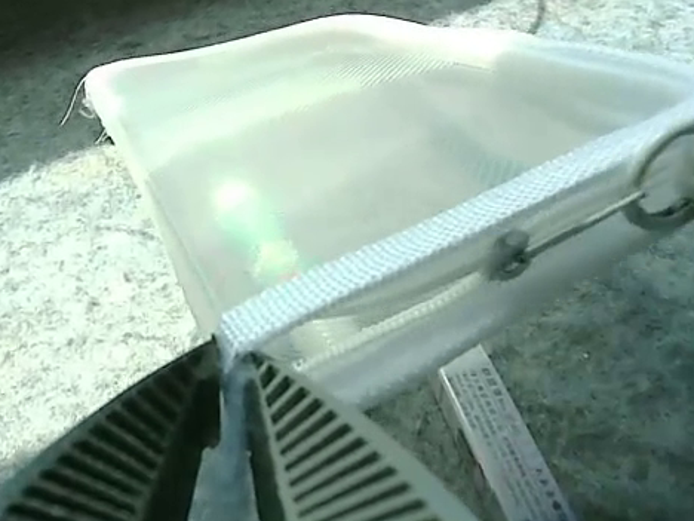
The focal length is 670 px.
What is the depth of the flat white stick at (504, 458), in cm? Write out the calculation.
True size ≈ 1.7 cm
Endpoints: (482, 470), (534, 442)
Size in pixels = √((534 - 482)² + (470 - 442)²) = 59 px
Depth = focal length · true size / size in pixels = 670 · 1.7 / 59 = 19.3 cm
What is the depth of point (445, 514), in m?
0.086
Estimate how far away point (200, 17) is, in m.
0.369
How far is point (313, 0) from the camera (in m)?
0.365
